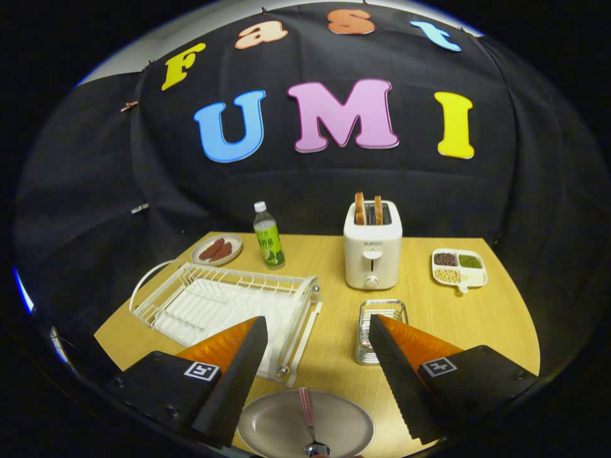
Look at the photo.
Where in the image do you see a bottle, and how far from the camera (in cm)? 267,235, 52.0 centimetres
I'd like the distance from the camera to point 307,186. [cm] 72.0 centimetres
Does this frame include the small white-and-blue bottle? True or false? false
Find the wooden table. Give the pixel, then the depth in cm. 466,318, 28.5 centimetres
